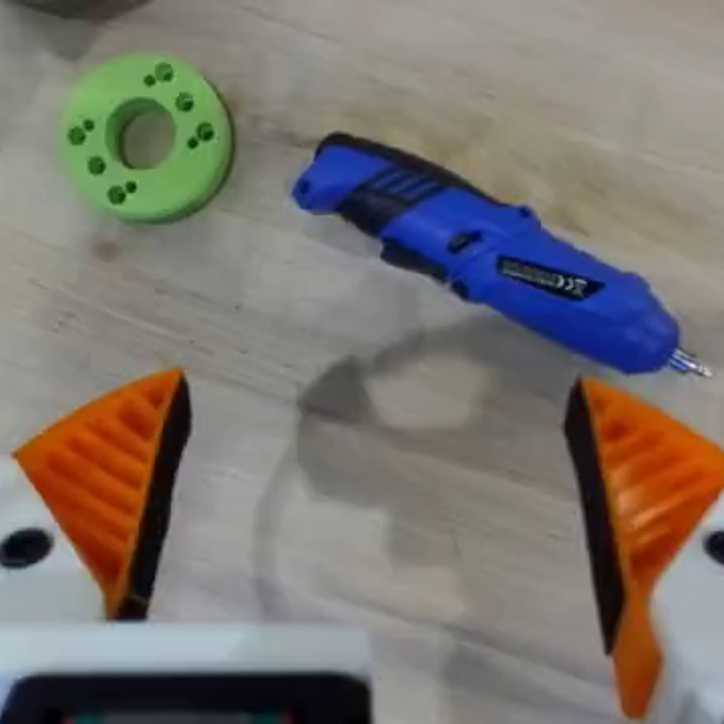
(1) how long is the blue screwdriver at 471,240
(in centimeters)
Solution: around 20 centimeters
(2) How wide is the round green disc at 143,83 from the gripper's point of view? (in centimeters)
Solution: around 9 centimeters
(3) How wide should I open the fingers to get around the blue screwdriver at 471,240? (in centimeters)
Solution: around 5 centimeters
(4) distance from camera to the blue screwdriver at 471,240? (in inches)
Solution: around 14 inches
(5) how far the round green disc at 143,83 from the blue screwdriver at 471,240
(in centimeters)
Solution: around 19 centimeters
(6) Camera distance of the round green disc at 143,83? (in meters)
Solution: around 0.39 meters
